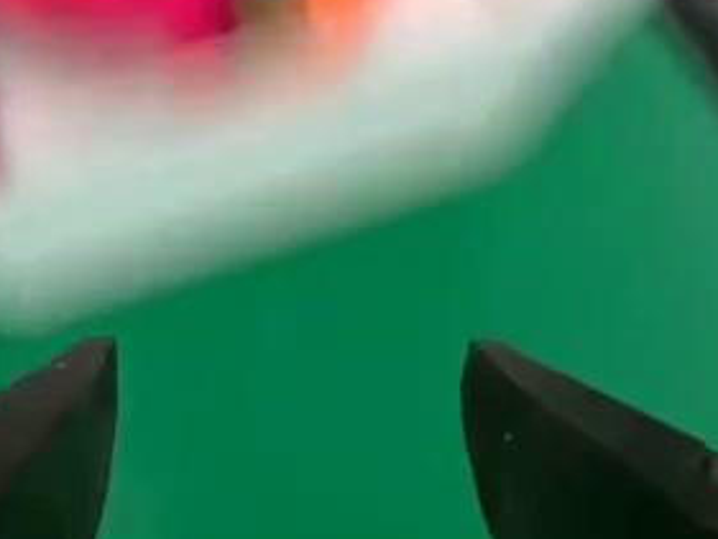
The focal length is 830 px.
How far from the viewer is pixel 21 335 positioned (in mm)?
212

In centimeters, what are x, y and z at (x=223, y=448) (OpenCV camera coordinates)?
(-3.4, 4.5, 20.7)

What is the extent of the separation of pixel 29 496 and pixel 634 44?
0.241 m

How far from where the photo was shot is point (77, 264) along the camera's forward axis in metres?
0.206

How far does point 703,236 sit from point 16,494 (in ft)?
0.706

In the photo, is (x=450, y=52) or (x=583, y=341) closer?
(x=450, y=52)

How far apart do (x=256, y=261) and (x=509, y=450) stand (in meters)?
0.139

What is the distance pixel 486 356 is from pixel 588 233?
0.472ft

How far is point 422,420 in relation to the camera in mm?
215

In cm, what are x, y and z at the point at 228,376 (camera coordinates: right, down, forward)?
(-3.4, 2.8, 21.4)

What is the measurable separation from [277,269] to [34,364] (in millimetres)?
70

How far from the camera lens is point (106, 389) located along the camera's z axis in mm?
89

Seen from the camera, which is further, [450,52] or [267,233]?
[267,233]

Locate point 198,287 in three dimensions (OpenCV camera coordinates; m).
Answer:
(-0.044, 0.005, 0.222)

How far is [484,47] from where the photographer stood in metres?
0.188

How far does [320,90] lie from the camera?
179 millimetres

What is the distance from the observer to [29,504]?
67 mm

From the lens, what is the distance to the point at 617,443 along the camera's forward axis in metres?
0.079

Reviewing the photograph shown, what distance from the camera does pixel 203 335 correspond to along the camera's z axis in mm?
217
